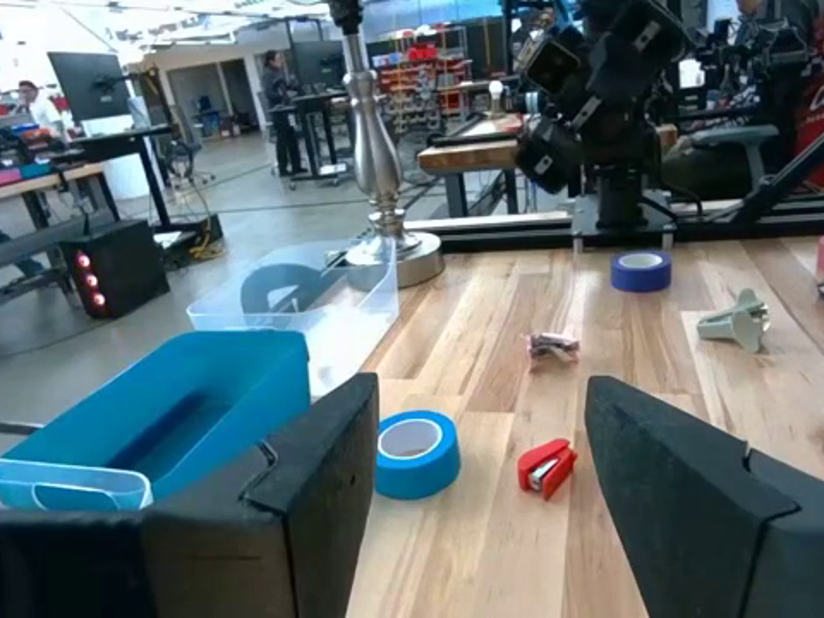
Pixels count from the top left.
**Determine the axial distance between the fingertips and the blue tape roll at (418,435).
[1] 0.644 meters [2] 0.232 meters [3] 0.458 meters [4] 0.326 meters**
2

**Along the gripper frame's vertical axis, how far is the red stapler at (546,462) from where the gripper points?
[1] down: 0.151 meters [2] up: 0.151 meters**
1

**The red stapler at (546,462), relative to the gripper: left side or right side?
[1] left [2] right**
2

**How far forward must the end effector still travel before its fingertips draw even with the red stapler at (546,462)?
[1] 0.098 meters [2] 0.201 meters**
2

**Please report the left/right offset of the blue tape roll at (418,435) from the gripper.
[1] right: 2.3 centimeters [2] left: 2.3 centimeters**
2

